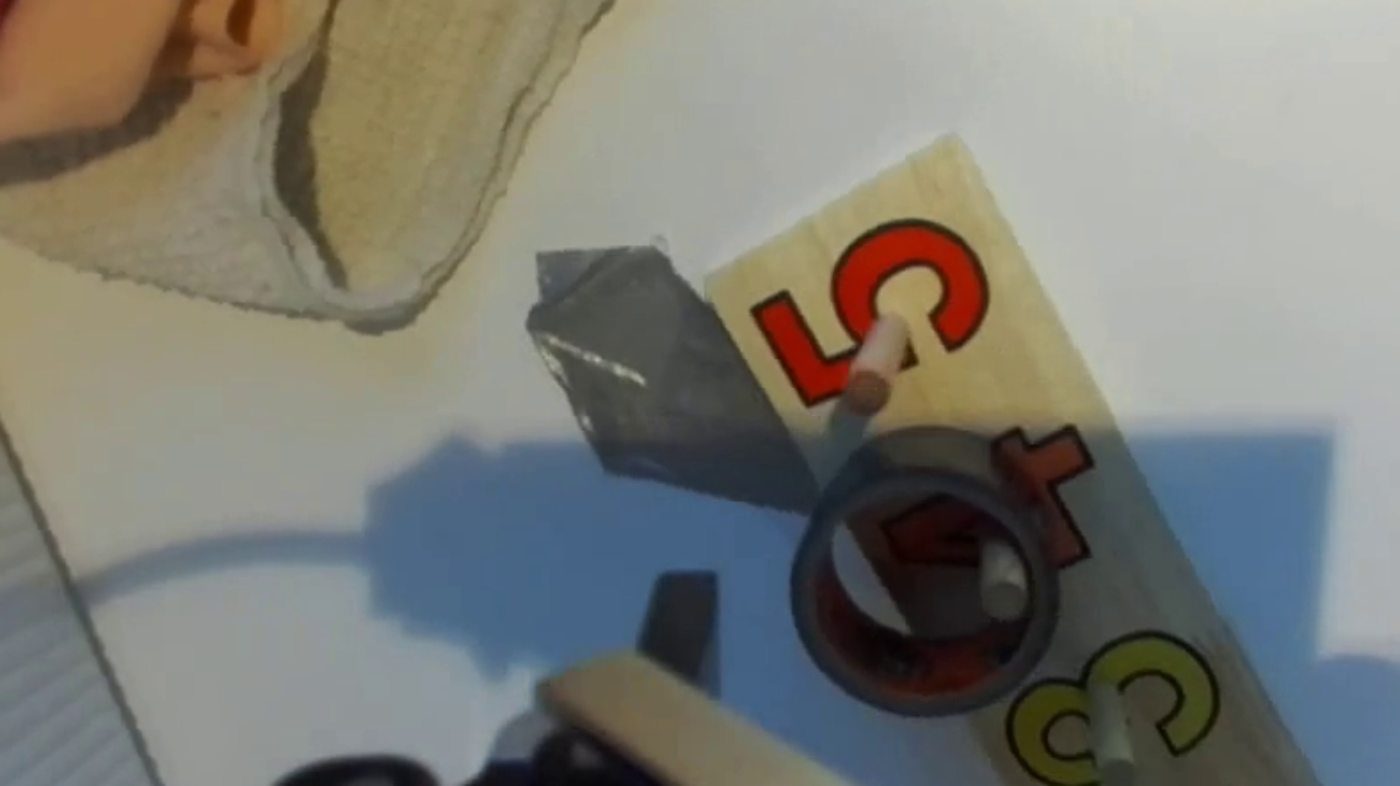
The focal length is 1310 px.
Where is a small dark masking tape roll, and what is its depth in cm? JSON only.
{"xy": [934, 667], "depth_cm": 23.6}
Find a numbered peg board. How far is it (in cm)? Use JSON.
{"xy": [902, 249], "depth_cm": 23.4}
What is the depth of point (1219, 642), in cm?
24.8
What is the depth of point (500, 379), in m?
0.26
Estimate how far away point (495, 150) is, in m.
0.24
